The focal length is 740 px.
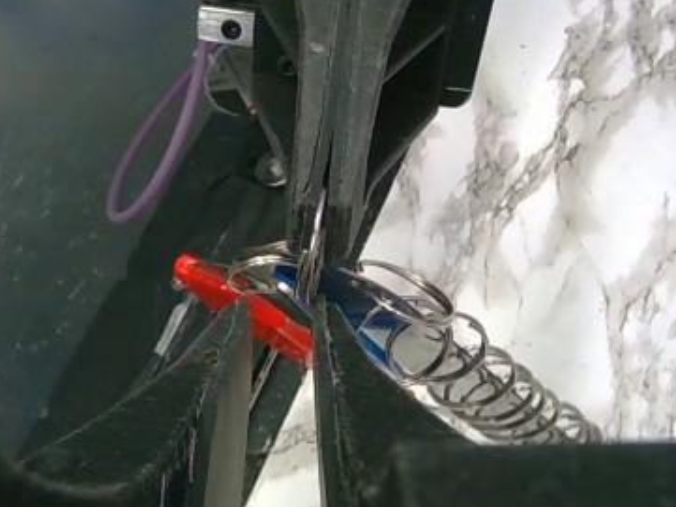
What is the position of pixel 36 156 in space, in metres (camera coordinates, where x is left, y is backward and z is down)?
(0.241, -0.576, -0.078)

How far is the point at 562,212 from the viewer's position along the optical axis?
1.439ft

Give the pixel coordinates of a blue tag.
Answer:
[375, 320]

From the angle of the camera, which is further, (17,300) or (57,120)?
(57,120)

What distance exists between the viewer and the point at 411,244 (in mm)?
455

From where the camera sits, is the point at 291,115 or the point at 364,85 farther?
the point at 291,115

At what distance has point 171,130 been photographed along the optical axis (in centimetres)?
54.9

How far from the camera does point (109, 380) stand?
46.1 cm

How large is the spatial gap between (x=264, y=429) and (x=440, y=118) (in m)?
0.232

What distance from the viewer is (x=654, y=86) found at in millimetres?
463

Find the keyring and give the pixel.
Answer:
(214, 281)

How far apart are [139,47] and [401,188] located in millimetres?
277

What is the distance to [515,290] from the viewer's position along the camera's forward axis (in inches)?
16.64

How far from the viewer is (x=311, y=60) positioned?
0.460 feet

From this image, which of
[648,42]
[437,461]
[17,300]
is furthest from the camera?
[17,300]

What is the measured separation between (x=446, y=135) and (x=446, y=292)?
0.115 metres

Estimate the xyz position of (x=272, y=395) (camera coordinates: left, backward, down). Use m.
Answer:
(0.039, -0.432, 0.083)

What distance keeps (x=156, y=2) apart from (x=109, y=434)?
1.994ft

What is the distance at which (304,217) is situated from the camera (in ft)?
0.453
